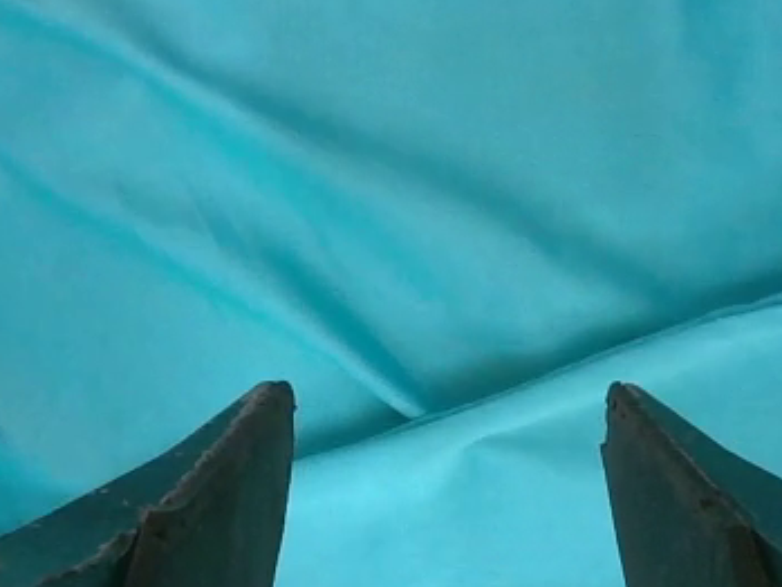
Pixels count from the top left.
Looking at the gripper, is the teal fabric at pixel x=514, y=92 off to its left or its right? right
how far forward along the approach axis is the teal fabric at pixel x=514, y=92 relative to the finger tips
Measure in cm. 15.2 cm
